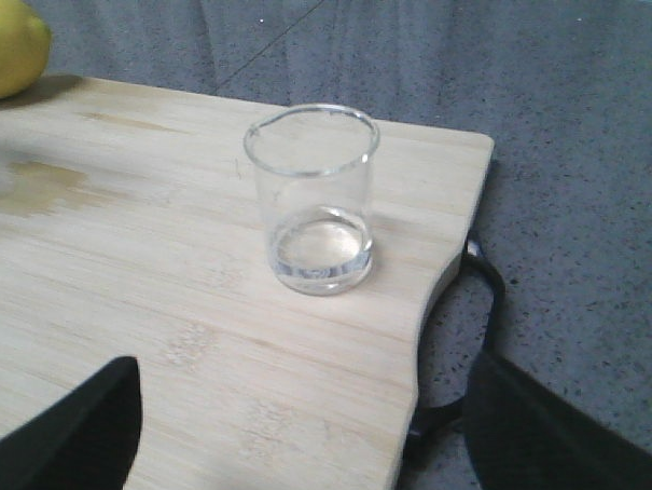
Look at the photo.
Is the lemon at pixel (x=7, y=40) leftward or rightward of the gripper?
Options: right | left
left
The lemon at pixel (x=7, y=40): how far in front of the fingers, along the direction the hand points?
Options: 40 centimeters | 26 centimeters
26 centimeters
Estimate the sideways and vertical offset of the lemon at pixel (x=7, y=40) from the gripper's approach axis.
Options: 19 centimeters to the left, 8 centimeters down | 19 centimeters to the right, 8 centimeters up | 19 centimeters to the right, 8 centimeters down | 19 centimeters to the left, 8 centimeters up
19 centimeters to the left, 8 centimeters up
